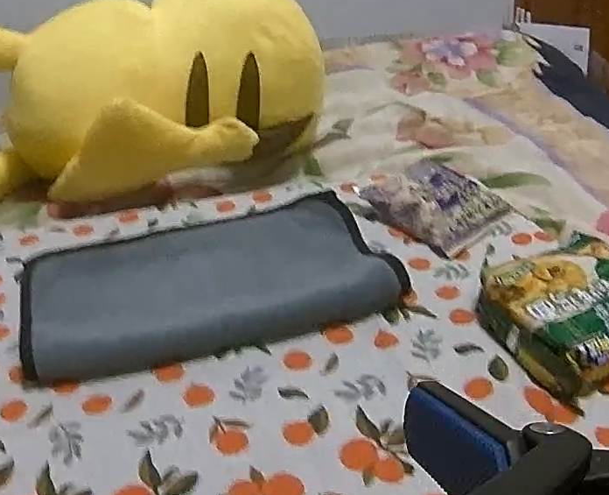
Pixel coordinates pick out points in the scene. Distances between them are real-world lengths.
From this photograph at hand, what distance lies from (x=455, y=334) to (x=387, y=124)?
18.35 inches

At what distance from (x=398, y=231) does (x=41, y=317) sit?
33.1 cm

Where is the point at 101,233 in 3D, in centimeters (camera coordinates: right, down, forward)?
(-19.8, -1.4, 61.7)

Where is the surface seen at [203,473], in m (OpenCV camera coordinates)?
(-0.057, 0.133, 0.365)

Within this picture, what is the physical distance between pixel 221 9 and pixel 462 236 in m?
0.374

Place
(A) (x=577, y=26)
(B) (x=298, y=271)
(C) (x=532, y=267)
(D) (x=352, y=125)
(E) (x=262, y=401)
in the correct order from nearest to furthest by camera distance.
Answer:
(E) (x=262, y=401) → (C) (x=532, y=267) → (B) (x=298, y=271) → (D) (x=352, y=125) → (A) (x=577, y=26)

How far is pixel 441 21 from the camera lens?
1.907 meters

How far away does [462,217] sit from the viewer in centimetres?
59.9

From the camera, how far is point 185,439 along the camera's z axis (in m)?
0.389

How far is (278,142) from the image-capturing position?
0.745 meters

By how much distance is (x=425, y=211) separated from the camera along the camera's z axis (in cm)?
59.3

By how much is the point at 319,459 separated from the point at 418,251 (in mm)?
256

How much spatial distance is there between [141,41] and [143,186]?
0.537 feet

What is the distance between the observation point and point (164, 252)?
1.857ft

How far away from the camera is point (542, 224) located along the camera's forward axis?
25.12 inches

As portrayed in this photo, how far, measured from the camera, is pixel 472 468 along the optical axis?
0.114m

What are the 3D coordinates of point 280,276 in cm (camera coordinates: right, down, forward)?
(-1.9, 2.3, 52.4)

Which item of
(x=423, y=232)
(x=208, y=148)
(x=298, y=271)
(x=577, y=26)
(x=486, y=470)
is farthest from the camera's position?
(x=577, y=26)

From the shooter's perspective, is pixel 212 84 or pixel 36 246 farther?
pixel 212 84

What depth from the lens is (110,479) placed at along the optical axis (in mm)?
357

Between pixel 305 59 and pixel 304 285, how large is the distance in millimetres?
331

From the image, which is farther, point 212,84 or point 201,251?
point 212,84

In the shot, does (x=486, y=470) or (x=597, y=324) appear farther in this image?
(x=597, y=324)
